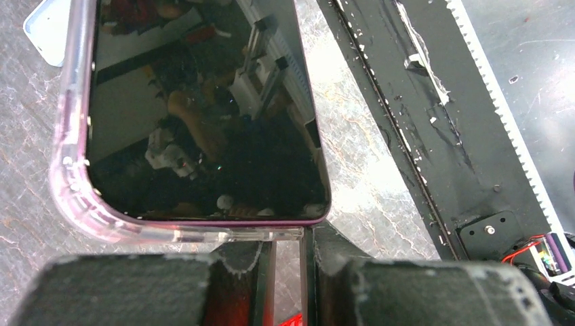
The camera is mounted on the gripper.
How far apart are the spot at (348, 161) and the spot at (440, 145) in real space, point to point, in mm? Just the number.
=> 117
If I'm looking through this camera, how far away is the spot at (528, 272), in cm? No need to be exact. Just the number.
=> 35
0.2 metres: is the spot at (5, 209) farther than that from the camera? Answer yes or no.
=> yes
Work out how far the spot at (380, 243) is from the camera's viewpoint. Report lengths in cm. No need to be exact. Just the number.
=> 40
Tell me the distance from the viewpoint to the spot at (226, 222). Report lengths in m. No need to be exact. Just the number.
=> 0.10
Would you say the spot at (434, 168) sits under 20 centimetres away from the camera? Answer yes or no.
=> no
